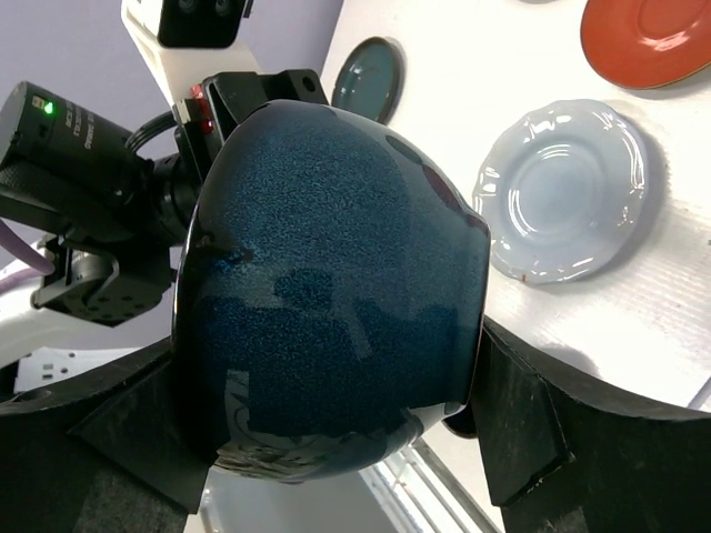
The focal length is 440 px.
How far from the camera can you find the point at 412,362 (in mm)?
99

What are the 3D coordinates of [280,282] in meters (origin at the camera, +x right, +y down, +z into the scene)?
(-0.017, 0.004, 0.090)

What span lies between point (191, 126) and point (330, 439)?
150 mm

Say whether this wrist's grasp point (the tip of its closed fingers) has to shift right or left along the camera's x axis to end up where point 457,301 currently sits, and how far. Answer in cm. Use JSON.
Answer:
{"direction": "right", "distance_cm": 2.8}

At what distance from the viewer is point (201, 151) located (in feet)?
0.628

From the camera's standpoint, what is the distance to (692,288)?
0.925 ft

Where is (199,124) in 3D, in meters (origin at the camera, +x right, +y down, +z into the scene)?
(-0.072, -0.061, 0.189)

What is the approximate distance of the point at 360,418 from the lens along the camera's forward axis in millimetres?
96

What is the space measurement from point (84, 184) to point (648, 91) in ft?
1.211

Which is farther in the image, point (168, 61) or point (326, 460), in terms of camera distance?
point (168, 61)

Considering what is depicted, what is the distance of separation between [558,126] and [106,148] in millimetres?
322

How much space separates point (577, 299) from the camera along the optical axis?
342 millimetres

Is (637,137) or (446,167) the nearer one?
(637,137)

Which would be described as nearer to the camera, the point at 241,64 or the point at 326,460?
the point at 326,460

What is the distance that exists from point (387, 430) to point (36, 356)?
458 millimetres

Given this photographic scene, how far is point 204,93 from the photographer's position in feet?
0.599

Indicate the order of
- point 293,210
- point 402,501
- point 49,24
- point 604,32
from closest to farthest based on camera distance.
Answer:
1. point 293,210
2. point 604,32
3. point 402,501
4. point 49,24

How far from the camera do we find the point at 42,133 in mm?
200

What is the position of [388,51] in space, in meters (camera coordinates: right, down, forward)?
(0.030, -0.269, 0.549)

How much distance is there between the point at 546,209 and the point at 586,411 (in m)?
0.326

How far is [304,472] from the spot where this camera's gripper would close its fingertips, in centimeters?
5.5

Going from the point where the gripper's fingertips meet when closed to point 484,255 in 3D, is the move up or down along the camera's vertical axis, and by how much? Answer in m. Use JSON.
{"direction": "up", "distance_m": 0.021}

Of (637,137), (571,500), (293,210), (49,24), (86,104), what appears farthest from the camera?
(86,104)

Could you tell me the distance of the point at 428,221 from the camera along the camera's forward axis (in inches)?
4.06

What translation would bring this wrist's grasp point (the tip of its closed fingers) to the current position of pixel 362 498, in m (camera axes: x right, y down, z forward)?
(0.003, 0.261, 0.370)

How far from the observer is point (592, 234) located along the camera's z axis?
1.073ft

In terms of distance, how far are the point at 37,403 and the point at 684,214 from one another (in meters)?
0.350
